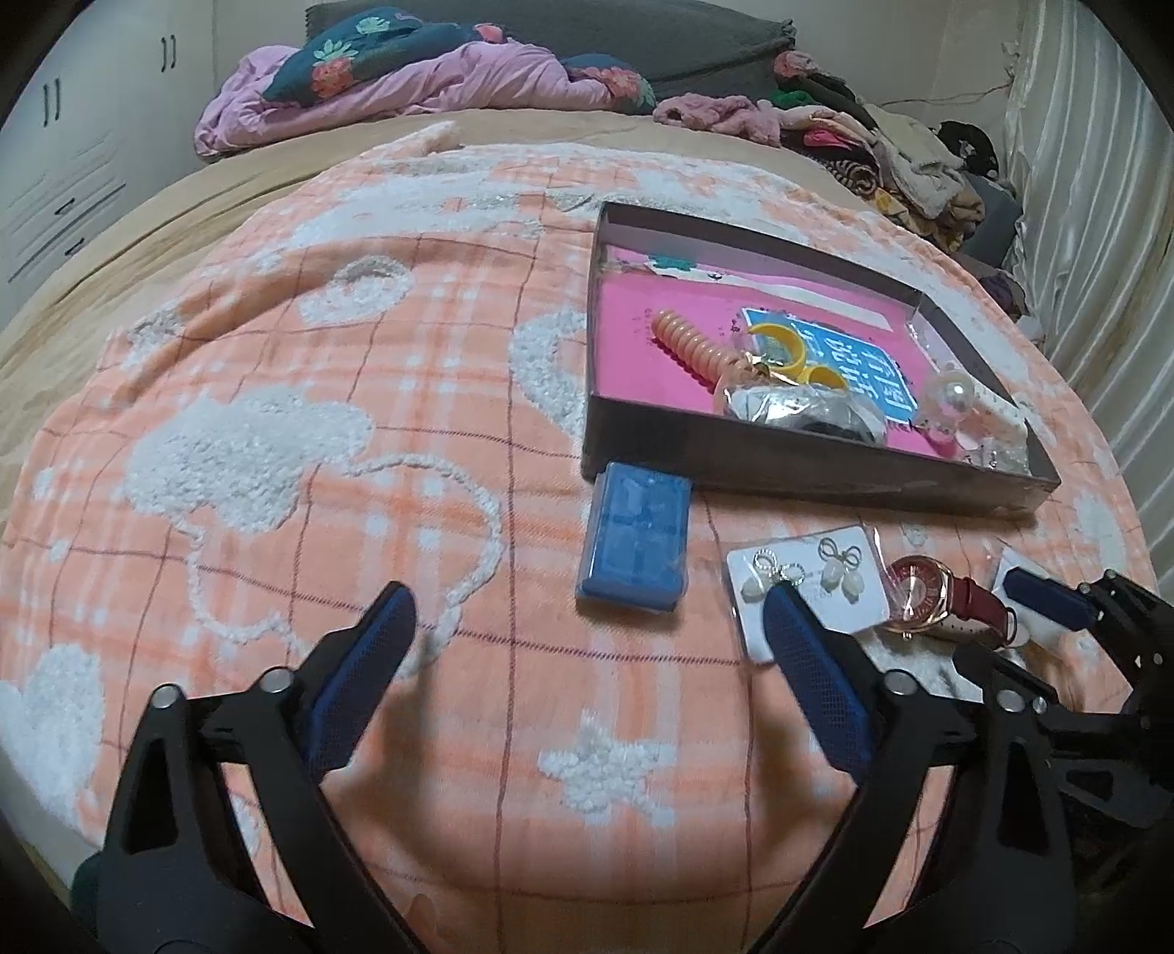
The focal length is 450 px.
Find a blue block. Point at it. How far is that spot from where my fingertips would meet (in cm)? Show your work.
Where the fingertips would meet: at (584, 584), depth ≈ 13.1 cm
Blue block: at (637, 528), depth ≈ 13.6 cm
Ahead = object depth − fingertip depth = 13.6 − 13.1 = 0.5 cm
Right of the fingertips ≈ 1.6 cm
Down from the fingertips ≈ -1.6 cm
Straight-line distance = √(ahead² + right² + down²) = √(0.5² + 1.6² + (-1.6)²) = 2.3 cm
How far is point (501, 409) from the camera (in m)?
0.19
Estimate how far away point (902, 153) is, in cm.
107.6
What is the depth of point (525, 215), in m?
0.34
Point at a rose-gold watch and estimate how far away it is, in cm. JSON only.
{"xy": [939, 604], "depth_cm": 13.1}
